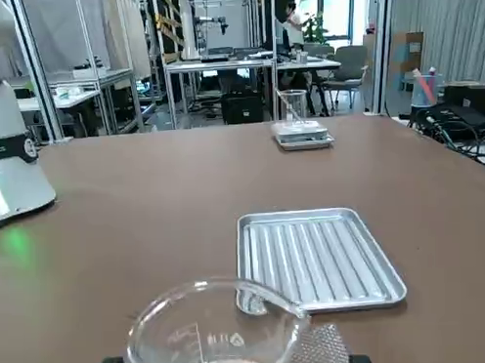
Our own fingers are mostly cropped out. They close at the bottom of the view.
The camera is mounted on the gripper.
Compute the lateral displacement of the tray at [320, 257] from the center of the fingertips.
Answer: 88 millimetres to the right
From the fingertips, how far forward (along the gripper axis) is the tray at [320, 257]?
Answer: about 365 millimetres
